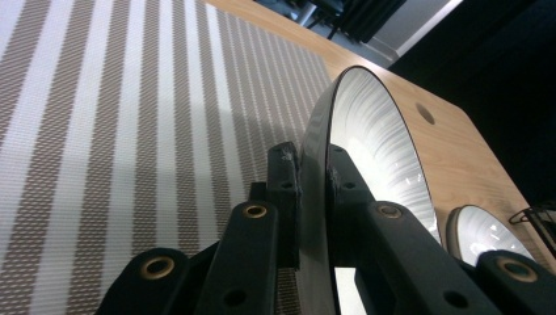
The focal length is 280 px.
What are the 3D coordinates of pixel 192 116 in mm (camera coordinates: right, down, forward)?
(-61, -30, 204)

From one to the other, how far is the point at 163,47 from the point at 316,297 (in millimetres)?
217

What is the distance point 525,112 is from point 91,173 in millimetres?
1602

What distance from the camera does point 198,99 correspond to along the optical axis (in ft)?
0.707

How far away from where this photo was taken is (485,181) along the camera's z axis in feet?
1.605

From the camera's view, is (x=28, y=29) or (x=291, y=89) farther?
(x=291, y=89)

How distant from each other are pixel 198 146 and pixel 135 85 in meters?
0.059

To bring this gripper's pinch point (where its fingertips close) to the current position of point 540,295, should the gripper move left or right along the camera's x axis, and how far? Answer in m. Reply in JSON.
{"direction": "right", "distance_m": 0.036}

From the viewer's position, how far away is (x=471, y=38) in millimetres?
1300

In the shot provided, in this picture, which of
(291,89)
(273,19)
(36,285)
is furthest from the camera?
(273,19)

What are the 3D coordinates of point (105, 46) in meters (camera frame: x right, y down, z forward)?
(-0.118, -0.076, 0.193)

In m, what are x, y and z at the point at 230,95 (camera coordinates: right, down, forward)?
(-0.039, -0.052, 0.238)

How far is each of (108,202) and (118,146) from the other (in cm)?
3.5

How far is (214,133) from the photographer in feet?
0.677

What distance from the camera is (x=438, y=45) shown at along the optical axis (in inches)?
55.12

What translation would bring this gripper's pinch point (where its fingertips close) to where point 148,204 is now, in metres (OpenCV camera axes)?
(-0.080, 0.018, 0.041)

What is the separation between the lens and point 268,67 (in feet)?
0.966

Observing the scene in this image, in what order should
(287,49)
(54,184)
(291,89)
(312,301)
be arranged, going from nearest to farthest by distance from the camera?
(312,301)
(54,184)
(291,89)
(287,49)

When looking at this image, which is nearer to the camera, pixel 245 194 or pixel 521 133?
pixel 245 194

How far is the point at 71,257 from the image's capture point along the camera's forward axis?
12.3 centimetres

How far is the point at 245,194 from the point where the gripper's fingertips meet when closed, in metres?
0.088

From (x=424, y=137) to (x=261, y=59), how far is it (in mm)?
292

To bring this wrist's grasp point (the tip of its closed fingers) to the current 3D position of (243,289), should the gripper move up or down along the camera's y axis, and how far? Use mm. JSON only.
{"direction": "down", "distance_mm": 16}

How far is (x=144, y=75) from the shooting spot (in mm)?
199

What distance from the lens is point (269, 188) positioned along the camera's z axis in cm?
8.4

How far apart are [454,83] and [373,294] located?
5.579 ft

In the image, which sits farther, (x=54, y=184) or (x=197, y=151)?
(x=197, y=151)
